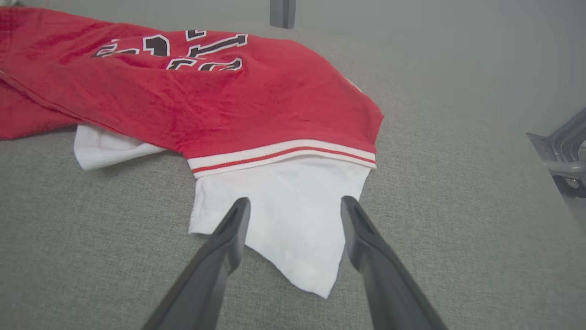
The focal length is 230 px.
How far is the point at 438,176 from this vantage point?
0.665ft

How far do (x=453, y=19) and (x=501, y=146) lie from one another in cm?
48.8

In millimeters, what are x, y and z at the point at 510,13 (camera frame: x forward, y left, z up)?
(489, -511, 395)

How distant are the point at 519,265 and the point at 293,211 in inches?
7.31

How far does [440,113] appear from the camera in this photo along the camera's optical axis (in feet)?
0.837

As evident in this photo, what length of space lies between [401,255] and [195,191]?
160 mm

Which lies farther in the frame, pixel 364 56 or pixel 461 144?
pixel 364 56

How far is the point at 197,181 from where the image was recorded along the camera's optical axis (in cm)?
17.6

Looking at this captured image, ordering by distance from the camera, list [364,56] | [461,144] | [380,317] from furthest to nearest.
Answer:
1. [364,56]
2. [461,144]
3. [380,317]

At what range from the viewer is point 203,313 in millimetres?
60

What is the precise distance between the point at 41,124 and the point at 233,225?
0.218 m

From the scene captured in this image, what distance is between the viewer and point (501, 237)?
0.589 ft

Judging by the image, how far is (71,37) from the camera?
0.806 ft

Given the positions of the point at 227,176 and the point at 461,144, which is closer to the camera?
the point at 227,176

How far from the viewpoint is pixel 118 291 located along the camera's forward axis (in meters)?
0.137

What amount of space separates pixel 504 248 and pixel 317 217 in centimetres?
15.6

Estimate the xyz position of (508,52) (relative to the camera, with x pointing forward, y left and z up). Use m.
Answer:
(0.552, -0.561, 0.338)

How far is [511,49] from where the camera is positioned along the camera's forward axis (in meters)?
0.545

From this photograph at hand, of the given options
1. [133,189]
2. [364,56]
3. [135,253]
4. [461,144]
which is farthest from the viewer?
[364,56]

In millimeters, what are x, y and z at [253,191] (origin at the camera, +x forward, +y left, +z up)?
(165, 29, -6)

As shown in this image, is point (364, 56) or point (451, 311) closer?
point (451, 311)

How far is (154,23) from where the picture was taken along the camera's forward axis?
0.325 meters

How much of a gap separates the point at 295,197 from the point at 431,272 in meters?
0.114
